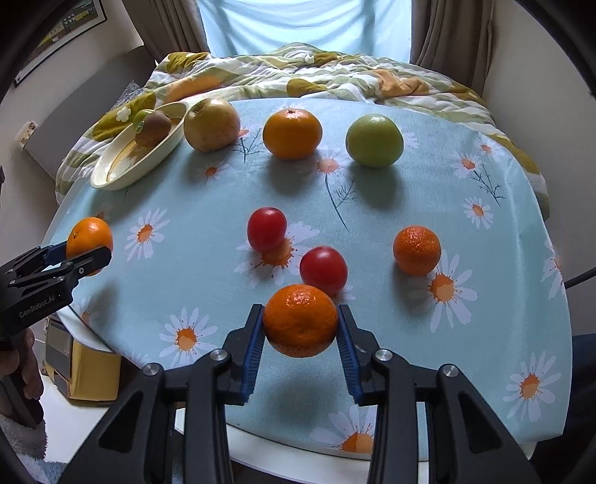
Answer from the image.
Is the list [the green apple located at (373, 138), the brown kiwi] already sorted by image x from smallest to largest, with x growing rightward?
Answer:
no
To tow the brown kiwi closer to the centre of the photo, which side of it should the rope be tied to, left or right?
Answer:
right
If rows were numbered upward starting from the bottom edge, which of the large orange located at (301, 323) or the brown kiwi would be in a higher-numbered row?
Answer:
the brown kiwi
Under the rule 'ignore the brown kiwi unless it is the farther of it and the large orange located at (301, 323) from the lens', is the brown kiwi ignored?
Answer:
no
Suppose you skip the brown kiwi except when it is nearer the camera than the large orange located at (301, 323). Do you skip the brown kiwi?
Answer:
yes
